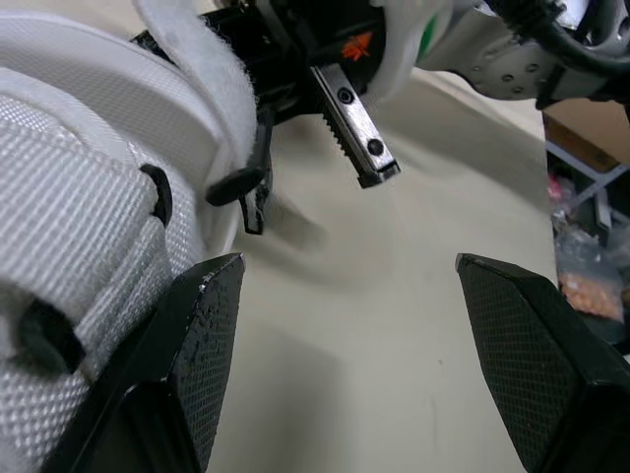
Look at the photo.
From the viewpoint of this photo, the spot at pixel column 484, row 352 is 8.9 cm away.
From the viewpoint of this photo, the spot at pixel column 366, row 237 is 17.3 cm away.
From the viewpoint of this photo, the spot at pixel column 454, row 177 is 22.3 cm away.
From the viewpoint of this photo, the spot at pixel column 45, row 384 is 5.4 cm away.
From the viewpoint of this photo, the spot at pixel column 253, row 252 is 14.9 cm away.
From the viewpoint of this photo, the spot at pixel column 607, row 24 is 17.9 cm away.
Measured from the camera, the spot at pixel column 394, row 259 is 17.3 cm away.
